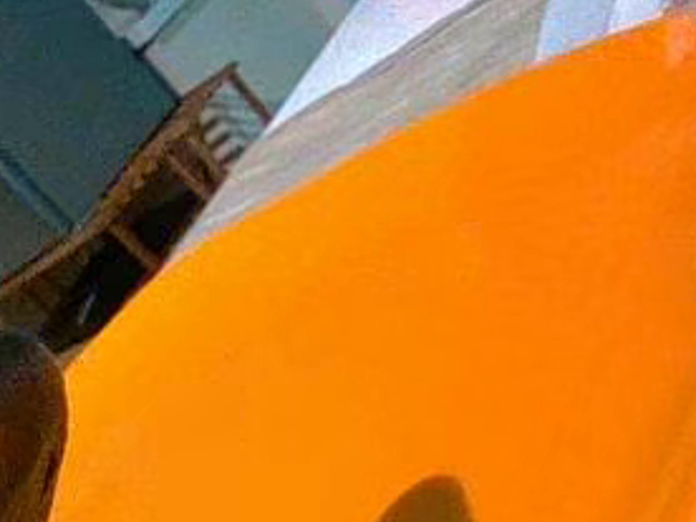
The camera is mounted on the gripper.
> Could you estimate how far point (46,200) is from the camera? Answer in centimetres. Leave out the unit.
146.0
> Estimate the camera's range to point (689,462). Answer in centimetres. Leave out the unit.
8.7
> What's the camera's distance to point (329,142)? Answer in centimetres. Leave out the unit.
36.5
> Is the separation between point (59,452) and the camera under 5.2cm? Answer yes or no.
no
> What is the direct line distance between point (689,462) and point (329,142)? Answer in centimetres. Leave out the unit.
28.7
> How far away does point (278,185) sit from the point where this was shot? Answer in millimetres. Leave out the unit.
365
